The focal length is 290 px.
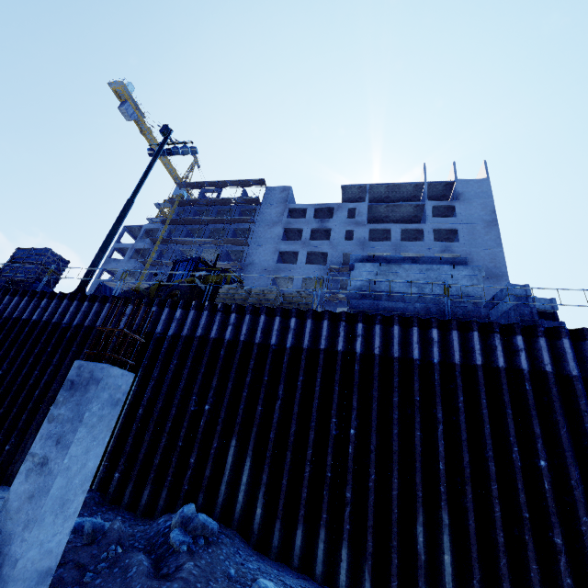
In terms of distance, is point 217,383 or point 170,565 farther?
point 217,383

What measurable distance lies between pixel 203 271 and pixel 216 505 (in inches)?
410

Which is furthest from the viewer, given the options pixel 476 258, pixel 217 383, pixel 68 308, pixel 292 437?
pixel 476 258

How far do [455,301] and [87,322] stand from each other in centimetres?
1246

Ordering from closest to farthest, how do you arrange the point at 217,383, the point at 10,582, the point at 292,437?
1. the point at 10,582
2. the point at 292,437
3. the point at 217,383

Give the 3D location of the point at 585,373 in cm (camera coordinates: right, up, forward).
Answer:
(696, -190, 702)

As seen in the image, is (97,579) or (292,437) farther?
(292,437)

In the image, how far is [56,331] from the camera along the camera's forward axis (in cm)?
1078

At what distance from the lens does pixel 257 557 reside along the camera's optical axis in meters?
6.15

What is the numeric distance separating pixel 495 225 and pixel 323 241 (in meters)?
21.3

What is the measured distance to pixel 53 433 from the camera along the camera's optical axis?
3.96 m

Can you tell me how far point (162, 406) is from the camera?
28.0 ft

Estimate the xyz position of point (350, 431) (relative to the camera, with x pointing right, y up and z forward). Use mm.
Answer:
(1396, -3394, 7266)

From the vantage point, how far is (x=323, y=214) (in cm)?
4538

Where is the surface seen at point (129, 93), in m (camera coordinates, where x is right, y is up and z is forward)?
(-30.03, 36.55, 53.53)

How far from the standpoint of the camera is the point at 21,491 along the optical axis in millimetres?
3670

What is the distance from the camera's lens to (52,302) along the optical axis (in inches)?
445

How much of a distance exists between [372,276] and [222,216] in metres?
44.2

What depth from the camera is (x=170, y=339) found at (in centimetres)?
953

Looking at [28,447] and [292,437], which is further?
[28,447]

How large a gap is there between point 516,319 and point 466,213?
117 ft

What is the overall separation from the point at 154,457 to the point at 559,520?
925 cm

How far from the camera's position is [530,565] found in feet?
18.4
